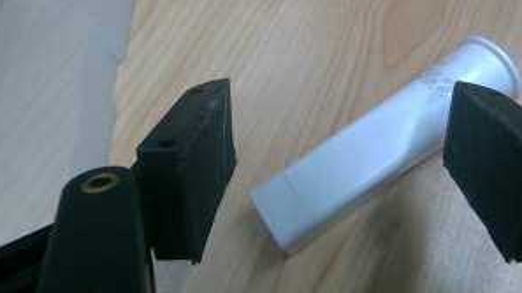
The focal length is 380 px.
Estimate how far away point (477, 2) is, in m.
0.16
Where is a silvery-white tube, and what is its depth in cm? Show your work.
Pixel: (311, 193)
Edge pixels: (267, 224), (507, 56)
Span in the image = √((507 − 267)² + (224 − 56)²) = 293 px
Physical span ≈ 8.7 cm
Depth = focal length × physical span / span in the image = 380 × 8.7 / 293 = 11.3 cm
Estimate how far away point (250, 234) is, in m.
0.12
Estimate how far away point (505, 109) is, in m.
0.08
